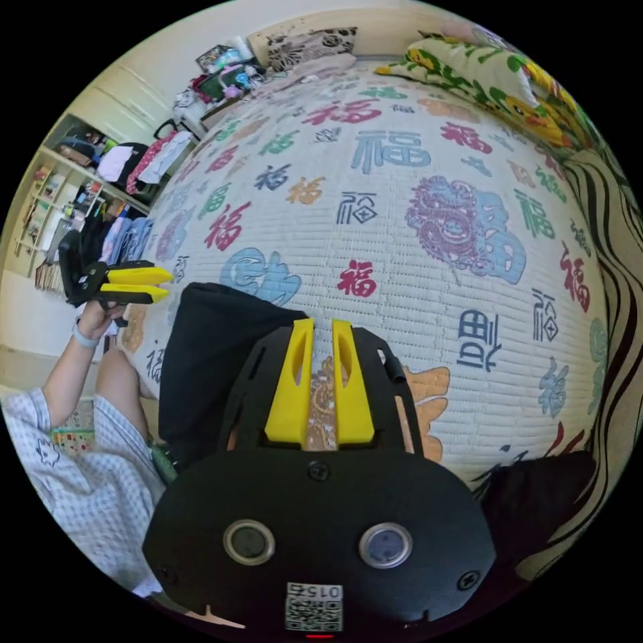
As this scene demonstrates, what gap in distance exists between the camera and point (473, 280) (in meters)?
0.167

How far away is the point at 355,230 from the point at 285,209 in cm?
12.0

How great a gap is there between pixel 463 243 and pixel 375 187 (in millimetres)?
139

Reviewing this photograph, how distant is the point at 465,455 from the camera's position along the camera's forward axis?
0.145 meters

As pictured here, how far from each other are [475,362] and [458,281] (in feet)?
0.296

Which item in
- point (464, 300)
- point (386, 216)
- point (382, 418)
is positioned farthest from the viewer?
point (386, 216)

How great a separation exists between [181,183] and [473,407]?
96.0 cm

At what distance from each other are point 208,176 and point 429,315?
0.632 meters

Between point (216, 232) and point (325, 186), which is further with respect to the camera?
point (216, 232)

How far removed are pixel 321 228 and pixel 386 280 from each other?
112mm

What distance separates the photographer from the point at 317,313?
0.216 metres

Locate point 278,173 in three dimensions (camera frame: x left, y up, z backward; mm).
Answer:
(80, 281, -273)

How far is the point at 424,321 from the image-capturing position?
18.0cm

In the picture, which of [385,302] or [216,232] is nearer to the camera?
[385,302]

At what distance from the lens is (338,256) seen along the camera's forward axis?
217 mm

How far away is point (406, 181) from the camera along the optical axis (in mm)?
202

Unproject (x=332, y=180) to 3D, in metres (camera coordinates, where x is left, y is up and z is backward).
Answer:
(-0.016, 0.222, -0.235)

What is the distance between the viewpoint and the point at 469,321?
0.544ft

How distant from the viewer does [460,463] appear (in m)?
0.145

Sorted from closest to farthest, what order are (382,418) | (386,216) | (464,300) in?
(382,418)
(464,300)
(386,216)

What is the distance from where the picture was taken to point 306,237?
23.4 cm

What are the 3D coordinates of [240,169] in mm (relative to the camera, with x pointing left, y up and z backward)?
(188, 365, -320)
